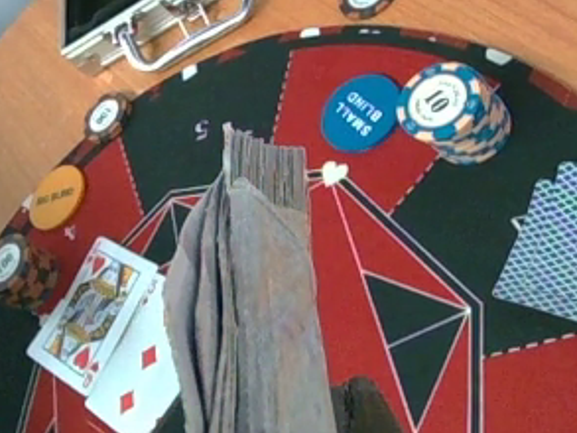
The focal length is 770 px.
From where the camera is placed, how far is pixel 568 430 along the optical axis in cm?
31.2

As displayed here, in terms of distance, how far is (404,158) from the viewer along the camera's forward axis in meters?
0.404

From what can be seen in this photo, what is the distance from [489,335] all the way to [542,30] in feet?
0.532

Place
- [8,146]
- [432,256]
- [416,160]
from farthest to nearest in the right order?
1. [8,146]
2. [416,160]
3. [432,256]

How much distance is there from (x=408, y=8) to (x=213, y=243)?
0.386m

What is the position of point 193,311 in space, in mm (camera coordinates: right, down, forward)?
(-11, 10, 87)

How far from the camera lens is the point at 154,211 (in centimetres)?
48.3

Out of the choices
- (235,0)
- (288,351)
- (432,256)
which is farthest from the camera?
(235,0)

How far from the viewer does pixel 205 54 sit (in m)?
0.523

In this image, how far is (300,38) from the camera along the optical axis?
48.0 cm

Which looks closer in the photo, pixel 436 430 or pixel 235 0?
pixel 436 430

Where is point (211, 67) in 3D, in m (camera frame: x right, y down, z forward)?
(-0.052, -0.100, 0.512)

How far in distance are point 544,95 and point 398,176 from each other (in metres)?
0.082

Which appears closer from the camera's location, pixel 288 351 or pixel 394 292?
pixel 288 351

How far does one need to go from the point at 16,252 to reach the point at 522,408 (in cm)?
31.8

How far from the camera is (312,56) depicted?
0.468 meters

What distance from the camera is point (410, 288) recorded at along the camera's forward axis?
1.221ft

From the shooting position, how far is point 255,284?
0.296 feet

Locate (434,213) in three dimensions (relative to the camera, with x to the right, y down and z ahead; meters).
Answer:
(0.071, -0.002, 0.382)

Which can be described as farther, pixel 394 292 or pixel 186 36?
pixel 186 36

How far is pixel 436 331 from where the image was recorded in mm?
357

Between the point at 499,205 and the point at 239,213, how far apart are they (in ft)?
0.951

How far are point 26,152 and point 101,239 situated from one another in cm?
13.8
